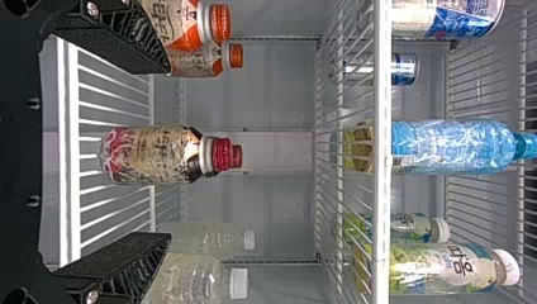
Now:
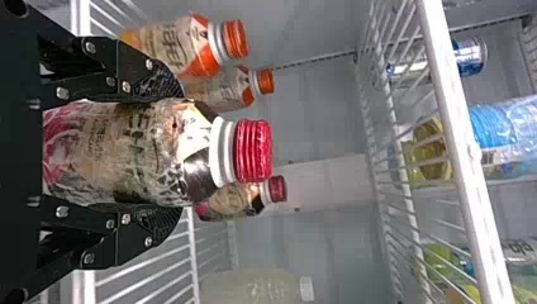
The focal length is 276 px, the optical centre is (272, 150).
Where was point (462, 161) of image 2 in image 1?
[380, 166]
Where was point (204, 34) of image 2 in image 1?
[193, 14]
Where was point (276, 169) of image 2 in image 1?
[233, 134]
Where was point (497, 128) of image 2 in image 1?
[407, 141]
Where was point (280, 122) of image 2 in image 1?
[241, 91]
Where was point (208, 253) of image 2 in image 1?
[163, 206]
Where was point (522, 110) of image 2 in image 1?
[425, 131]
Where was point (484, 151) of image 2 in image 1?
[396, 157]
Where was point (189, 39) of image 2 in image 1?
[179, 17]
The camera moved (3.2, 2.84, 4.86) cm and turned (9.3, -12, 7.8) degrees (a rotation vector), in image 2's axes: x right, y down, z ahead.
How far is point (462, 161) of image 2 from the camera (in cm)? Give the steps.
Match in image 1: (380, 166)
Lens distortion: small
Corrected for the turn = (380, 166) rotated by (-9.3, 12, -7.8) degrees = (462, 195)
Disparity in y = 195 - 161 = 34 px
Pixels from centre = 195 - 150 = 45 px
Depth = (focal length × move down - pixels from centre × move ahead) / disparity = (276 × 2.84 - 45 × 4.86) / 34 = (783.84 - 218.7) / 34 = 565.14 / 34 = 16.6 cm
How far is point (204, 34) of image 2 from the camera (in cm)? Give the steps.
Match in image 1: (193, 14)
Lens distortion: small
Corrected for the turn = (193, 14) rotated by (-9.3, 12, -7.8) degrees = (243, 77)
Disparity in y = 77 - 34 = 43 px
Pixels from centre = 77 - 150 = -73 px
Depth = (focal length × move down - pixels from centre × move ahead) / disparity = (276 × 2.84 - (-73) × 4.86) / 43 = (783.84 - (-354.78)) / 43 = 1138.62 / 43 = 26.5 cm
